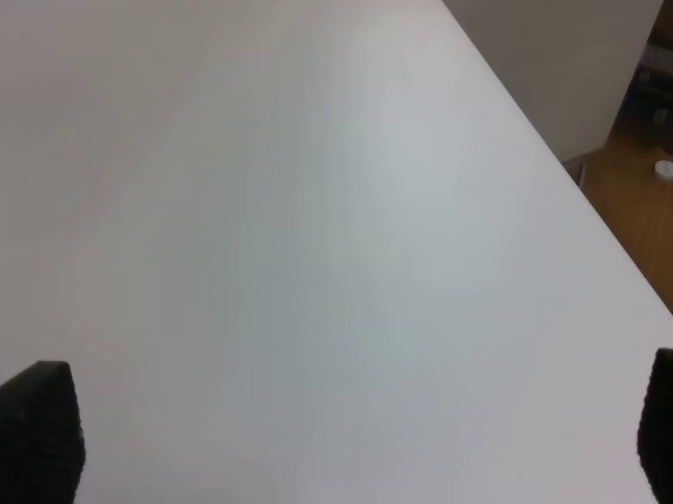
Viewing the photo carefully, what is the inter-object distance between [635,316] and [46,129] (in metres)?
0.395

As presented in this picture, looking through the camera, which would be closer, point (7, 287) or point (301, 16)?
point (7, 287)

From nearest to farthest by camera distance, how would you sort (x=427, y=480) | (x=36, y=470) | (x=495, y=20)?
(x=36, y=470), (x=427, y=480), (x=495, y=20)

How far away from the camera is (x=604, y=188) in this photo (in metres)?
1.526

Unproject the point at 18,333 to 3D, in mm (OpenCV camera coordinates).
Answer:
(-174, 45, 381)

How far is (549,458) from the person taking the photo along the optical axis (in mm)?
336

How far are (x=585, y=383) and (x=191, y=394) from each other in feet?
0.674

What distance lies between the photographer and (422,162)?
0.455 metres

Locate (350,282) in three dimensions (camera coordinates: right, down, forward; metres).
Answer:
(0.008, 0.018, 0.397)

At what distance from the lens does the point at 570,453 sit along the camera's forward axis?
33.8 cm

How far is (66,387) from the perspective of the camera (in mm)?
115

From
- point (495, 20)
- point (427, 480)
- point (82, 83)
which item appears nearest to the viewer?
point (427, 480)

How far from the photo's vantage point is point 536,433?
344 mm

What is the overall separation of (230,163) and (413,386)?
19.6 cm

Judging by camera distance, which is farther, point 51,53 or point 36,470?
point 51,53

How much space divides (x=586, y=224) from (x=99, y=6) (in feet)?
1.369

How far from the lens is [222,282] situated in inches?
15.67

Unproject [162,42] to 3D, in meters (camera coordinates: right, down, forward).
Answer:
(-0.134, -0.162, 0.535)

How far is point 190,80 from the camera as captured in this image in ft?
1.666

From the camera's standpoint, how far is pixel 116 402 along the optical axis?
356mm

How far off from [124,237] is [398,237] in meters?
0.166

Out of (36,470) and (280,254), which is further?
(280,254)

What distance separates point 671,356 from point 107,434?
0.296 meters
